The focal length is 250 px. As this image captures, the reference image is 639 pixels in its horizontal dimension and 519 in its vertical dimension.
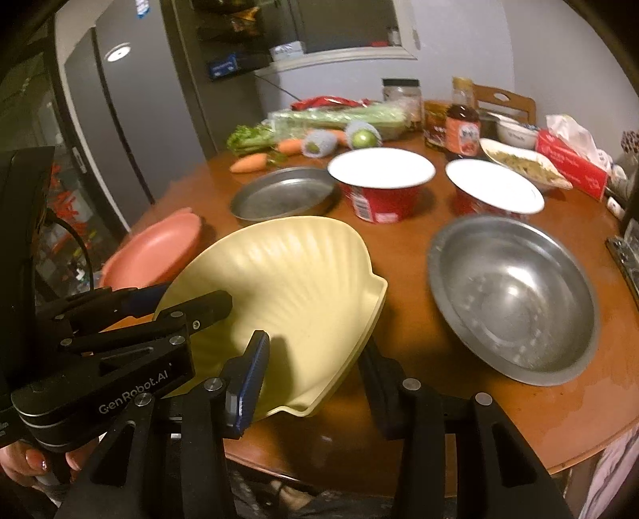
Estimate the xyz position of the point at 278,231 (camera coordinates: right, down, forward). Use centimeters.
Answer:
(-2.7, -3.0, 17.5)

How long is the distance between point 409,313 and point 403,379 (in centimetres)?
9.8

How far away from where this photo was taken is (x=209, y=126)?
834 millimetres

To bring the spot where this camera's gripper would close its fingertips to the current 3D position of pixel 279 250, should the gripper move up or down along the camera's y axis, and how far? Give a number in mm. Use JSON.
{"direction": "up", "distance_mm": 52}

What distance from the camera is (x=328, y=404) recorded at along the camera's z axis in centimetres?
13.4

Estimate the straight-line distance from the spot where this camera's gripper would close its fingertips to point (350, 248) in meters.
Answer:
0.058

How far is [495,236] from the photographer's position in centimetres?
16.2

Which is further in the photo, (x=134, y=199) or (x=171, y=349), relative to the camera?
(x=134, y=199)

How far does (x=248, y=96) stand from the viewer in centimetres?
106.3

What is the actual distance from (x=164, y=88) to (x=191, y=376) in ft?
3.513

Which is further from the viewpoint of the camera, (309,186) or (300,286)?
(309,186)

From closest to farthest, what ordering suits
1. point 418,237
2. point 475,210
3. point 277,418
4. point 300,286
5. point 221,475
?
point 221,475
point 277,418
point 300,286
point 475,210
point 418,237

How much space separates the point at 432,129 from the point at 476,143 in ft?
0.321

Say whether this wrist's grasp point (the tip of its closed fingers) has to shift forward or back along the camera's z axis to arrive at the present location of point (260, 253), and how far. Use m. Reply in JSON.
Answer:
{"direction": "forward", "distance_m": 0.046}

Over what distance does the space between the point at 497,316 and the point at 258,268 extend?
0.599 ft

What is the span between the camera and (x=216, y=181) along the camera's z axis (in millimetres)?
434

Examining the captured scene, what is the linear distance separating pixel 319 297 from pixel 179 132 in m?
1.016

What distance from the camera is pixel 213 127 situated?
0.856 m

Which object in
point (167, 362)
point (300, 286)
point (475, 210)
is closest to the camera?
point (167, 362)

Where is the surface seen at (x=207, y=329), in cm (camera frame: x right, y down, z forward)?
(-7.1, 3.7, 15.0)

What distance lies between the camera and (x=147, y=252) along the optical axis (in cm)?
27.8

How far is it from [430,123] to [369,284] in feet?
1.342

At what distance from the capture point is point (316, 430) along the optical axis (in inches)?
4.88

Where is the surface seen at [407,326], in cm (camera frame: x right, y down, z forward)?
(6.5, 3.7, 16.2)

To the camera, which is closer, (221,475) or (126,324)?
(221,475)

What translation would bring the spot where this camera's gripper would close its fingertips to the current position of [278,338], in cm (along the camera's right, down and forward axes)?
(-2.3, 0.3, 1.7)

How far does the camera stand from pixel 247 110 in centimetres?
108.3
